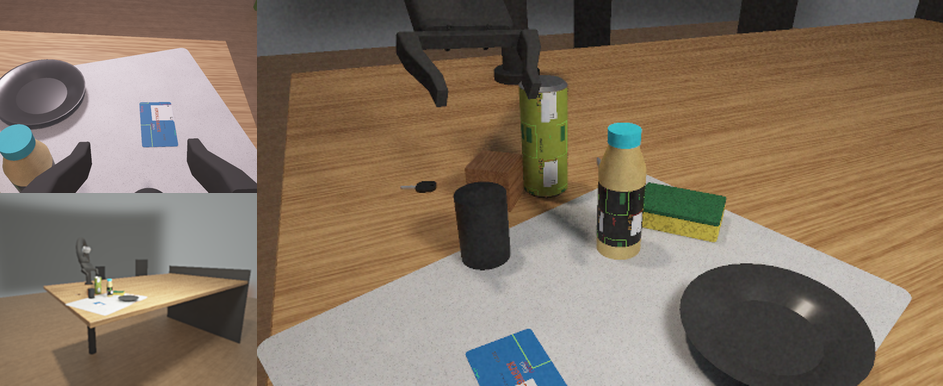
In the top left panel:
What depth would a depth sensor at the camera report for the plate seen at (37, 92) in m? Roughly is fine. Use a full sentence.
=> Relative to the camera, the plate seen at (37, 92) sits at a depth of 0.43 m.
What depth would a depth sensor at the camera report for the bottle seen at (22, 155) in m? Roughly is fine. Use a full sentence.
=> Relative to the camera, the bottle seen at (22, 155) sits at a depth of 0.23 m.
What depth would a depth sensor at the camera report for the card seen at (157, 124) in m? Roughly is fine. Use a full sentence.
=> Relative to the camera, the card seen at (157, 124) sits at a depth of 0.39 m.
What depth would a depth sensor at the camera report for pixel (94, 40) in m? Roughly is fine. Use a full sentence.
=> Relative to the camera, pixel (94, 40) sits at a depth of 0.54 m.
